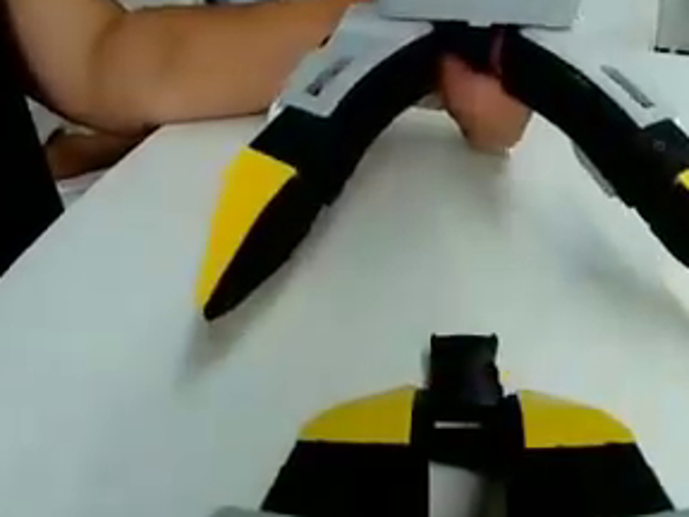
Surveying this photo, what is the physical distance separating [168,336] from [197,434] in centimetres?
4.6

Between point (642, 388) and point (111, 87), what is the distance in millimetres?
383

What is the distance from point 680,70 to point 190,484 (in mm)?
595

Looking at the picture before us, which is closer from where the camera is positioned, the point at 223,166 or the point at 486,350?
the point at 486,350

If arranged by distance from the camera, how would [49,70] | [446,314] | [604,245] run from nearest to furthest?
[446,314]
[604,245]
[49,70]

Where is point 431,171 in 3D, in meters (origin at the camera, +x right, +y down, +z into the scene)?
(0.047, -0.047, 0.267)

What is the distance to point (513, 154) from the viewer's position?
279 millimetres

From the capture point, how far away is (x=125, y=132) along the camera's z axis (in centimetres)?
37.2

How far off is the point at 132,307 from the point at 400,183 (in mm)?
147

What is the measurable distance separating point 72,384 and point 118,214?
11.8cm

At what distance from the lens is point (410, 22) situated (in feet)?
0.62

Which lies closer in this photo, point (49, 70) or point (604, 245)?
point (604, 245)

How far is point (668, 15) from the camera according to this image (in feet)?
11.22

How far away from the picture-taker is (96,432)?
0.14 metres

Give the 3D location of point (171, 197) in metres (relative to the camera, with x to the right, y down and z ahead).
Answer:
(-0.095, -0.030, 0.263)

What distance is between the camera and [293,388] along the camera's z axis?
0.497 ft

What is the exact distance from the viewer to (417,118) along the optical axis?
33.9cm

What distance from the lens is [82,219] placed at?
0.25m

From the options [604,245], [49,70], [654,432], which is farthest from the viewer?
[49,70]

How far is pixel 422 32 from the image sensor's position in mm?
185

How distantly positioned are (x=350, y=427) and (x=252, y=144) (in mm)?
96

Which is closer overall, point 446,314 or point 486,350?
point 486,350

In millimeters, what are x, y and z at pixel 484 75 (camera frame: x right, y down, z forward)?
(63, -84, 215)
